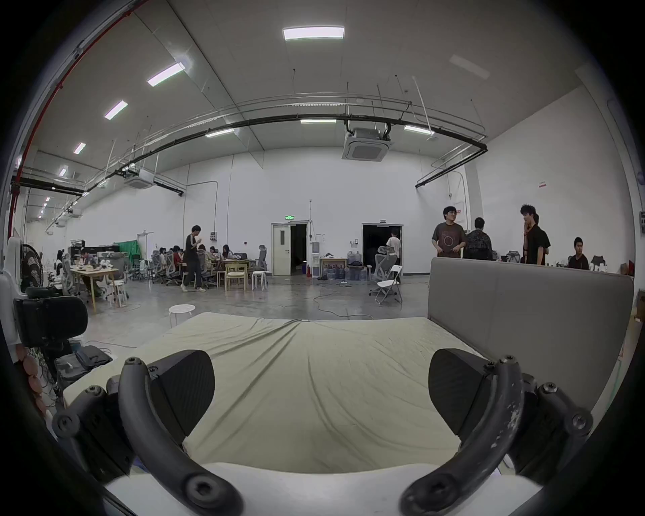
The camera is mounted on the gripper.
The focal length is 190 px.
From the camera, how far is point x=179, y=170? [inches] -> 280.5 inches
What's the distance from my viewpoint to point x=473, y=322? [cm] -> 104.8 centimeters
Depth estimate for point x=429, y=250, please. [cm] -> 667.1 centimeters
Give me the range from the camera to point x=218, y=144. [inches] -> 238.8 inches
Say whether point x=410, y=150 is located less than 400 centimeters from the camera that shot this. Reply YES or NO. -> NO
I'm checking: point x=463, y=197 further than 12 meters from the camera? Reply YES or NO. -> NO
